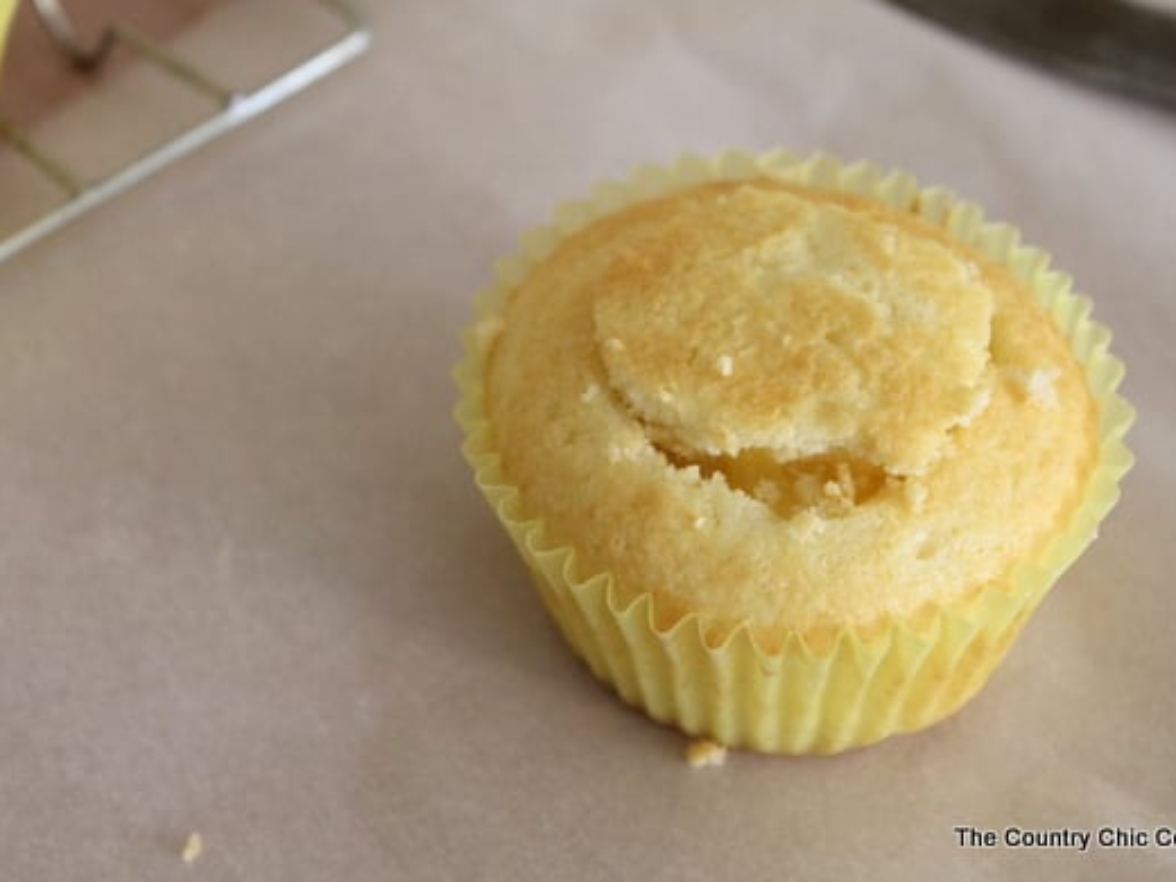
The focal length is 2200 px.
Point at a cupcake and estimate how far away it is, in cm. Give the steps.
Pixel: (788, 444)
Endpoints: (462, 362), (1100, 516)
Size in pixels = √((1100 - 462)² + (516 - 362)²) = 656 px
Actual size ≈ 6.6 cm
Depth = focal length · actual size / size in pixels = 2200 · 6.6 / 656 = 22.1 cm
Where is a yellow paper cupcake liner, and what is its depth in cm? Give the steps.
Pixel: (855, 661)
Endpoints: (720, 736), (917, 186)
Size in pixels = √((917 - 720)² + (736 - 186)²) = 584 px
Actual size ≈ 6.0 cm
Depth = focal length · actual size / size in pixels = 2200 · 6.0 / 584 = 22.6 cm
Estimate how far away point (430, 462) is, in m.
0.261
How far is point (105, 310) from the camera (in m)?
0.275
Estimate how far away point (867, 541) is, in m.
0.215
